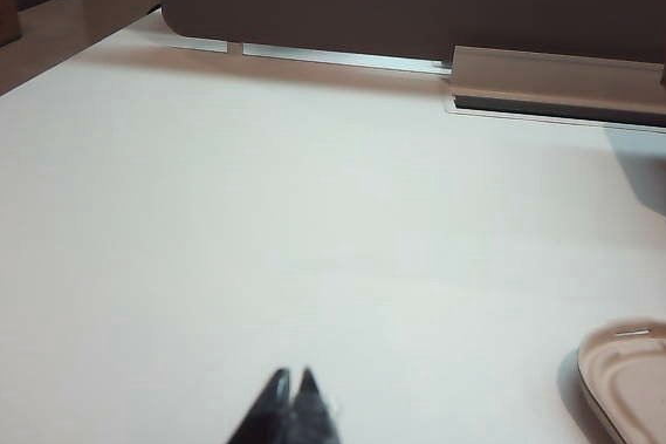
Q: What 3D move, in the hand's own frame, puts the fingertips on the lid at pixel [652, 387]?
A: 6.9 inches to the right / 6.3 inches down / 5.3 inches forward
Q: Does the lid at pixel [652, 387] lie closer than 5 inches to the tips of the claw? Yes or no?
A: No
